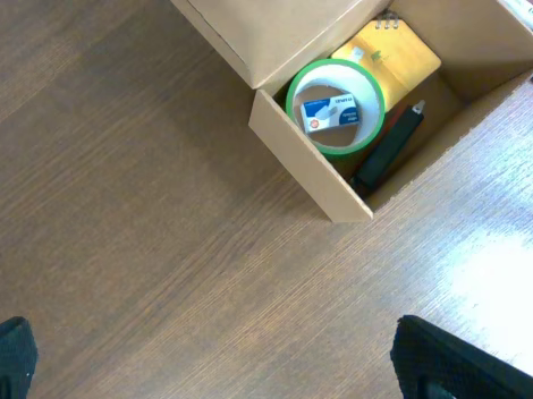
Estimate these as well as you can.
Determine whether the box @ (x=269, y=34) is positioned to the right of the gripper in the frame. Yes or no? Yes.
What distance along the pointing axis separates the jaws from the tape roll? 30.0 cm.
Does the end effector need a leftward or rightward shift to align with the tape roll? Right.
How much reach is still needed along the approach axis to get level with the box @ (x=269, y=34)? 24.5 cm.
